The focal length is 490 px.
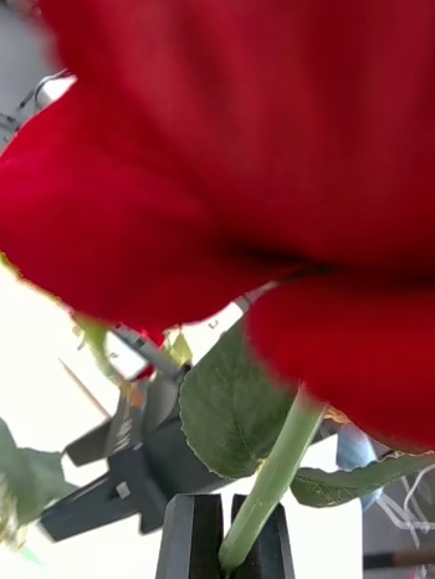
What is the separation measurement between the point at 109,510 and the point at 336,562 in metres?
0.512

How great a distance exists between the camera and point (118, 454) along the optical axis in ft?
1.013

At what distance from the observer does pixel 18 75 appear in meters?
3.287

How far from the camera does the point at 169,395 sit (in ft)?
1.083

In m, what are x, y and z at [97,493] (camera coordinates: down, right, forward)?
(0.127, -0.075, 0.310)

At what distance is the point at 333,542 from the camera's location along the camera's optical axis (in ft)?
2.375

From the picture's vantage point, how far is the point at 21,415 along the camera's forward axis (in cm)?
48.0

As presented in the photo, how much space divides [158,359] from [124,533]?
9.32 inches

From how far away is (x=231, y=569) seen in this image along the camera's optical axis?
3.64 inches

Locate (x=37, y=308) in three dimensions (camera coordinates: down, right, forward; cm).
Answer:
(2.3, -22.0, 60.5)

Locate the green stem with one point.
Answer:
(269, 485)

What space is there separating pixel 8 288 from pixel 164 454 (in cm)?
37.5

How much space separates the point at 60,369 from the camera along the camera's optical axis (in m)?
0.559

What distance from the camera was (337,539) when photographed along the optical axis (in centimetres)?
73.5
